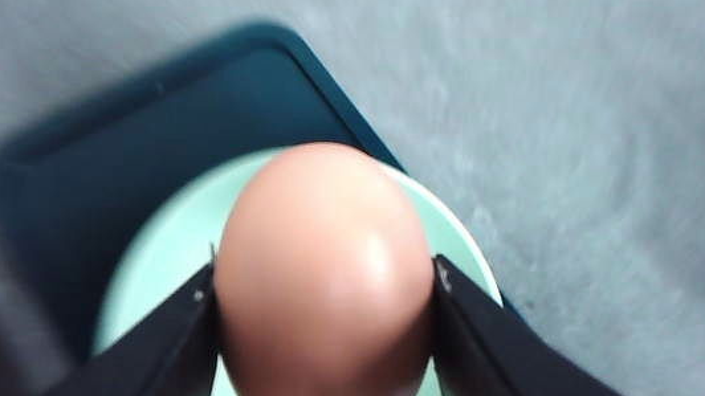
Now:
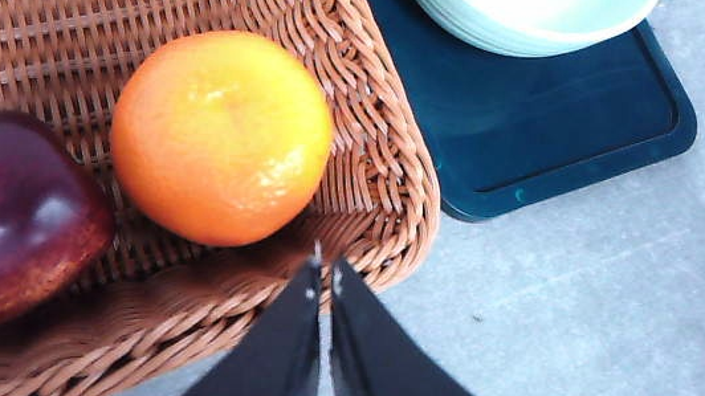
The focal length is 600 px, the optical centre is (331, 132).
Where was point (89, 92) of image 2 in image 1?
out of view
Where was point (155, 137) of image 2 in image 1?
out of view
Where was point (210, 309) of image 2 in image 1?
out of view
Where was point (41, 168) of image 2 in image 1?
out of view
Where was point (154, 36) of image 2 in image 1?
out of view
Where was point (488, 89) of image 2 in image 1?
out of view
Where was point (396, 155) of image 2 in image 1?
out of view
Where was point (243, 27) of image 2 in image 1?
out of view
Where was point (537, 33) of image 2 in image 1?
out of view
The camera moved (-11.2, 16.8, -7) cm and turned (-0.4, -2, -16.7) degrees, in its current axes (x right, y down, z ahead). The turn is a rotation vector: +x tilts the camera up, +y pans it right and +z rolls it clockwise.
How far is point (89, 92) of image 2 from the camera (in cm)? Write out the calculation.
Same point in image 1: out of view, so can't triangulate
Depth by eye ≈ 24.7 cm
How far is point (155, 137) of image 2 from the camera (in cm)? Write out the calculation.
Same point in image 1: out of view, so can't triangulate
Depth by eye ≈ 19.1 cm
